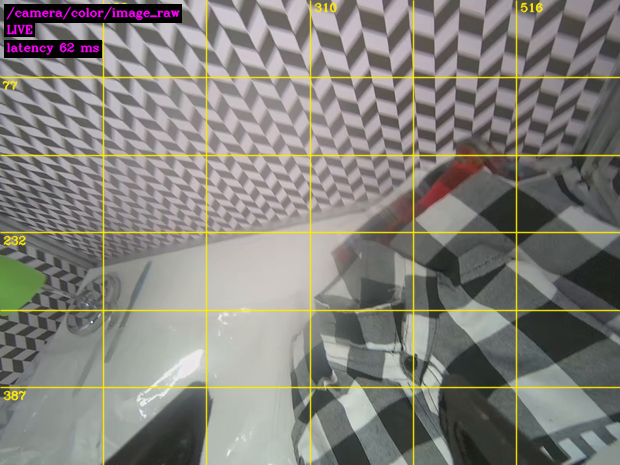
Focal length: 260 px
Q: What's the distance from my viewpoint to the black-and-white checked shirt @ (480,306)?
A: I'd say 232 millimeters.
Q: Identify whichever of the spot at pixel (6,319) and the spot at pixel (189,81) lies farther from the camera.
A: The farther one is the spot at pixel (6,319).
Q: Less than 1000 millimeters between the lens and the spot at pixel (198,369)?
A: Yes.
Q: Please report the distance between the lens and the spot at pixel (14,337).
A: Somewhere near 548 millimeters.
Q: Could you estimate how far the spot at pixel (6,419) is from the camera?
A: Estimated at 497 millimeters.
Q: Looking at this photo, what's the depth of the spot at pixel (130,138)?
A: About 386 millimeters from the camera.
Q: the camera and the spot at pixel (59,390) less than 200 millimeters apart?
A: No.
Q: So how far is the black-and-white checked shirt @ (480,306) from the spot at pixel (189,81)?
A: I'd say 393 millimeters.
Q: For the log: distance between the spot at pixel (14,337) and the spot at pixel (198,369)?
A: That's roughly 514 millimeters.
